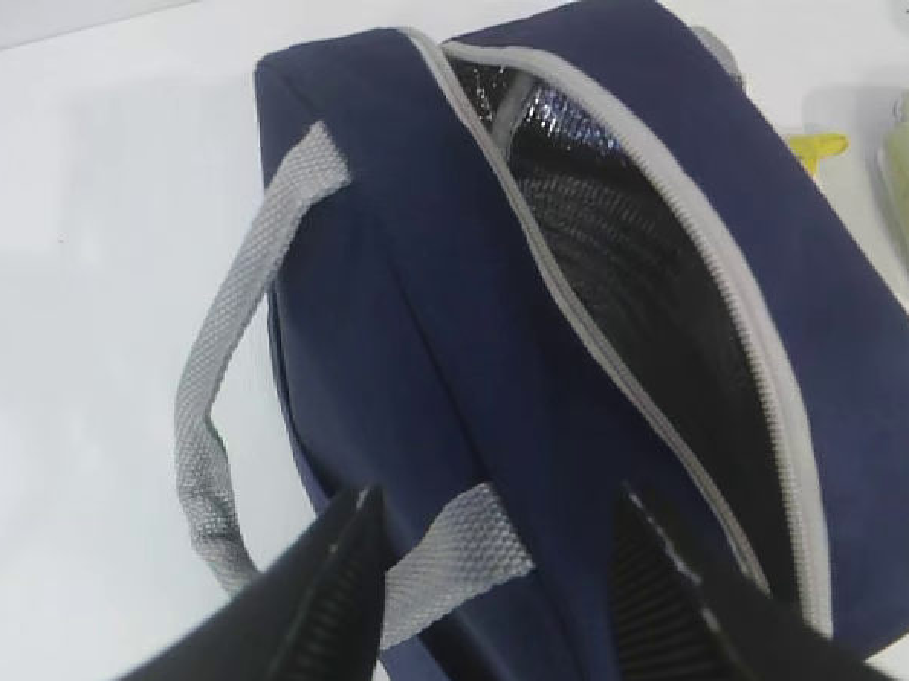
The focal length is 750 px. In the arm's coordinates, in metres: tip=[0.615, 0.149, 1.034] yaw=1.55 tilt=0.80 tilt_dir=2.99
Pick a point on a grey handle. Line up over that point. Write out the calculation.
Grey handle: pixel (452, 556)
Spot straight below the gripper: (476, 588)
Offset right in the picture: about -0.004 m
Offset up in the picture: about 0.006 m
Picture right, in the arm's axes = (cos(yaw), sin(yaw)) = (cos(1.55), sin(1.55)) = (0.021, 1.000)
Picture up, in the arm's axes = (-sin(yaw), cos(yaw)) = (-1.000, 0.021)
Move = offset right * picture right + offset up * picture up = -0.004 * (0.021, 1.000) + 0.006 * (-1.000, 0.021) = (-0.006, -0.004) m
Target = tip + move = (0.615, 0.149) + (-0.006, -0.004) = (0.609, 0.145) m
Length of the move = sqrt((-0.006)^2 + (-0.004)^2) = 0.007 m
Already lined up (within 0.02 m)? 0.007 < 0.02, so yes
